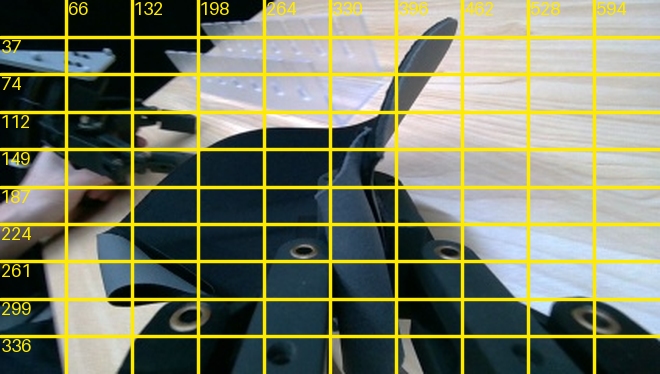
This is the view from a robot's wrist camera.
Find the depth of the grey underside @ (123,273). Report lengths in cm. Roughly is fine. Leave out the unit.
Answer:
15
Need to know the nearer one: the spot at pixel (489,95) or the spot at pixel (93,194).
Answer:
spot at pixel (489,95)
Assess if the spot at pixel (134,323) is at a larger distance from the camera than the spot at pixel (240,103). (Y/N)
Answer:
N
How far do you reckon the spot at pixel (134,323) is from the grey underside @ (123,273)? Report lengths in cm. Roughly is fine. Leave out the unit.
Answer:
12
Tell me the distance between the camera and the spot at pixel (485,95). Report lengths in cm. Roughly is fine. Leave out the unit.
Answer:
25
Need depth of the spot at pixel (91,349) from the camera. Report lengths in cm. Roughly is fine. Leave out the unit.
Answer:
25
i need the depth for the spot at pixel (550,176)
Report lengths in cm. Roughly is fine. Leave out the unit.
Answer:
19
